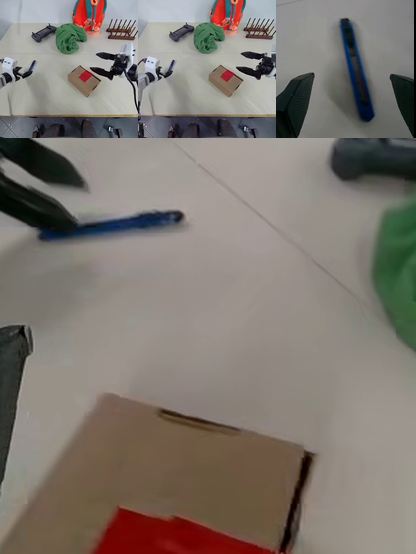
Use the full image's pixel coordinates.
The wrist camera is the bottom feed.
Estimate the camera's range to the spot at pixel (230, 494). A rough figure will do. Around 22 cm.
Estimate the camera's range to the spot at pixel (151, 461). A rough figure will do. Around 23 cm.
Estimate the camera's range to the spot at pixel (78, 438). A rough figure will do. Around 24 cm.
Estimate the camera's range to the spot at pixel (331, 309). A rough figure will do. Around 41 cm.
Estimate the camera's range to the spot at pixel (253, 495). A rough figure will do. Around 22 cm.
Estimate the camera's range to the spot at pixel (122, 402). A rough figure will do. Around 25 cm.
How far off is the spot at pixel (346, 489) from whoever took this picture? A rough figure will do. Close to 29 cm.
